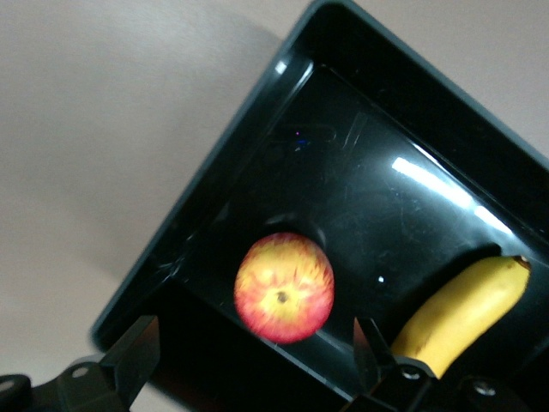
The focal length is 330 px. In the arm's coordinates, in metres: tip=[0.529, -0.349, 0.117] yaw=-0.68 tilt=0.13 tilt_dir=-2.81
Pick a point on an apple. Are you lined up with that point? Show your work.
Apple: at (285, 276)
Where the gripper would land: (268, 284)
Error right in the picture ≈ 0.012 m
Error up in the picture ≈ 0.006 m
Picture right, in the arm's axes = (cos(yaw), sin(yaw)) = (cos(-0.68), sin(-0.68)) = (0.778, -0.629)
Picture up, in the arm's axes = (-sin(yaw), cos(yaw)) = (0.629, 0.778)
Move = error right × picture right + error up × picture up = 0.012 × (0.778, -0.629) + 0.006 × (0.629, 0.778) = (0.013, -0.003) m
Goal = tip + move = (0.529, -0.349) + (0.013, -0.003) = (0.542, -0.352) m
Distance to move = √(0.013² + (-0.003)²) = 0.013 m
Lined up (within 0.02 m)? 0.013 < 0.02, so yes
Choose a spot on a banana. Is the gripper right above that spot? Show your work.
Banana: at (475, 299)
Where the gripper would land: (268, 284)
Error right in the picture ≈ 0.152 m
Error up in the picture ≈ -0.024 m
Picture right, in the arm's axes = (cos(yaw), sin(yaw)) = (cos(-0.68), sin(-0.68)) = (0.778, -0.629)
Picture up, in the arm's axes = (-sin(yaw), cos(yaw)) = (0.629, 0.778)
Move = error right × picture right + error up × picture up = 0.152 × (0.778, -0.629) + (-0.024) × (0.629, 0.778) = (0.103, -0.114) m
Goal = tip + move = (0.529, -0.349) + (0.103, -0.114) = (0.632, -0.463) m
Distance to move = √(0.103² + (-0.114)²) = 0.154 m
Lined up (within 0.02 m)? 0.154 ≥ 0.02, so no
